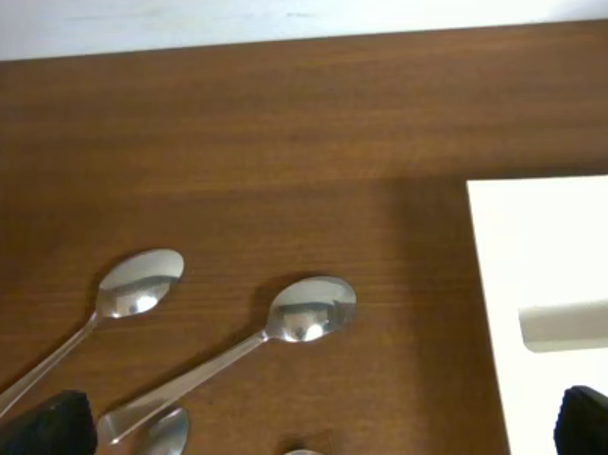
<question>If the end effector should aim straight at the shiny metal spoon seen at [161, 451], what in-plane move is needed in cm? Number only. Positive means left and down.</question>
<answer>[+10.3, +17.7]</answer>
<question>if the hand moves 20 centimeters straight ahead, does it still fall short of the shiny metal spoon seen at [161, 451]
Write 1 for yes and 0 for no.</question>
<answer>0</answer>
